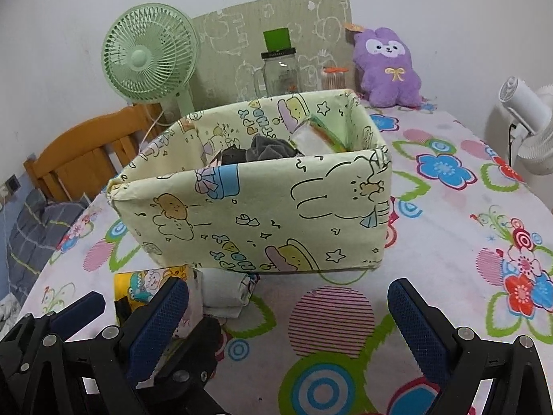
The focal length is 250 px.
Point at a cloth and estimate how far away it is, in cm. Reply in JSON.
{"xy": [263, 147], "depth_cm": 19.8}
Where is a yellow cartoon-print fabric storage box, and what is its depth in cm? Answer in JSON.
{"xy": [308, 213], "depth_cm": 14.2}
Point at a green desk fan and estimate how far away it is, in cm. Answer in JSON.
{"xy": [149, 55], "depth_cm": 34.0}
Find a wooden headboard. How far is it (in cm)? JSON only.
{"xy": [77, 149], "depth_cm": 67.8}
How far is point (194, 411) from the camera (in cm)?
6.2
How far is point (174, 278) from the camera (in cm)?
10.2
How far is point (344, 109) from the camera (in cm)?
24.2
